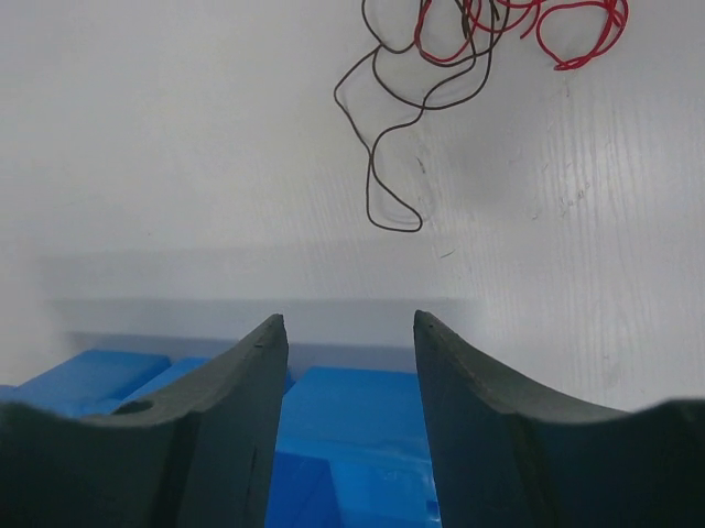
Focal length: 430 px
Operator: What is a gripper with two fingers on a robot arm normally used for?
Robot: Grasping and moving objects
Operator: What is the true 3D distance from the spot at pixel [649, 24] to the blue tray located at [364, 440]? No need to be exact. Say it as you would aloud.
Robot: Thirty centimetres
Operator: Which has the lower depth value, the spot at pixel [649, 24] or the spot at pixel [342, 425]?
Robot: The spot at pixel [649, 24]
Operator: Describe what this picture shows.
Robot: Two dark gripper fingers point over blue plastic containers toward a pale surface where tangled black and red cords lie.
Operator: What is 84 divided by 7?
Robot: 84 divided by 7 is 12.
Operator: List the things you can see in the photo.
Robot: Black cord, red cord, blue plastic containers, gripper fingers, white surface
